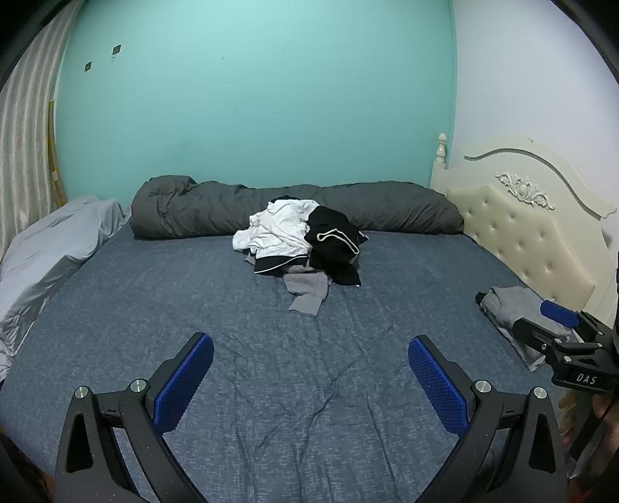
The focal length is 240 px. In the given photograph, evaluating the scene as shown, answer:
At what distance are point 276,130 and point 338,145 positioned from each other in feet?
1.224

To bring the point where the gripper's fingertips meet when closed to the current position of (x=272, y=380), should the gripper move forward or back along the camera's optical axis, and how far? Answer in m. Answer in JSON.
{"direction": "forward", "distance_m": 0.342}

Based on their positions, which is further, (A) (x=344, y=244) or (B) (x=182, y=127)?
(B) (x=182, y=127)

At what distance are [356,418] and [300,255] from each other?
0.526 meters

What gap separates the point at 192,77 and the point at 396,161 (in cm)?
135.9

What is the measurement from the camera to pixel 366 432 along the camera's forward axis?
371mm

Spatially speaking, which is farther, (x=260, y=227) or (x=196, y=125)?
(x=196, y=125)

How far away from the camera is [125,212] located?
3.749 feet

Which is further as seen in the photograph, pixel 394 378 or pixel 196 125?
pixel 196 125

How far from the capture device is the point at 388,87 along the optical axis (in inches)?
43.19

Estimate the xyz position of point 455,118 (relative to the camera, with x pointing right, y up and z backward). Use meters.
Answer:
(0.987, 1.001, -1.180)

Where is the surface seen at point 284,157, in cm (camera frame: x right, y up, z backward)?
(-15.3, 61.6, -127.0)

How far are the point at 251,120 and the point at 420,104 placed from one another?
1.057 meters

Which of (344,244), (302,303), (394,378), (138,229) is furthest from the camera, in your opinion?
(138,229)

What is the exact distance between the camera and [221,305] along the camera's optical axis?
0.652 meters

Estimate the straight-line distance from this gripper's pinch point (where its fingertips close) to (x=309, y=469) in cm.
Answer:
36.0

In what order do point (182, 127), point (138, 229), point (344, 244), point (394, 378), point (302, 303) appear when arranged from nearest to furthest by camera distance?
point (394, 378) → point (302, 303) → point (344, 244) → point (138, 229) → point (182, 127)

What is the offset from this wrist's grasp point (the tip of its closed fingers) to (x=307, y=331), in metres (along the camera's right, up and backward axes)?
(-0.008, -0.139, -0.472)

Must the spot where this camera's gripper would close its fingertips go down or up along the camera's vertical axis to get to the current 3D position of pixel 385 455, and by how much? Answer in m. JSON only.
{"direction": "down", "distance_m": 0.317}

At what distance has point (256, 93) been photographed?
3.438 feet

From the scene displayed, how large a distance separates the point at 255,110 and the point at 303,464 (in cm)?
147.7

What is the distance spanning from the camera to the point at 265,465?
298 mm

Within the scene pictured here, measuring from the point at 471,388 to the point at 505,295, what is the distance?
0.830 m

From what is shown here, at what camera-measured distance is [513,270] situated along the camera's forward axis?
830 mm

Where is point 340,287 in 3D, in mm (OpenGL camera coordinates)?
(96, -74, -779)

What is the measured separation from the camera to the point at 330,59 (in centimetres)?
98.5

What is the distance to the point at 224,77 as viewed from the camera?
962 millimetres
